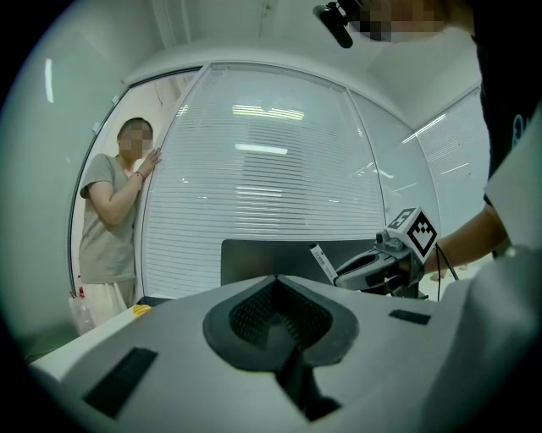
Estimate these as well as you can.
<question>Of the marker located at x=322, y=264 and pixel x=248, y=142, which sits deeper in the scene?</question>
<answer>pixel x=248, y=142</answer>
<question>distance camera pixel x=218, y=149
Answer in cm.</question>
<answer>52.2</answer>
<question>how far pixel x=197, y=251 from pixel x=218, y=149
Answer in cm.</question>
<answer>45.0</answer>
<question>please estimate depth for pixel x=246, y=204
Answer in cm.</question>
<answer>50.3</answer>
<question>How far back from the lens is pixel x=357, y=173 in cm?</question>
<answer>63.4</answer>
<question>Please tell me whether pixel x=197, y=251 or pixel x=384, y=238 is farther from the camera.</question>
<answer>pixel x=197, y=251</answer>
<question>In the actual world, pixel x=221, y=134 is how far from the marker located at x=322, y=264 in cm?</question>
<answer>66.5</answer>
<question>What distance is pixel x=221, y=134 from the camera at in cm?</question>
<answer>53.6</answer>
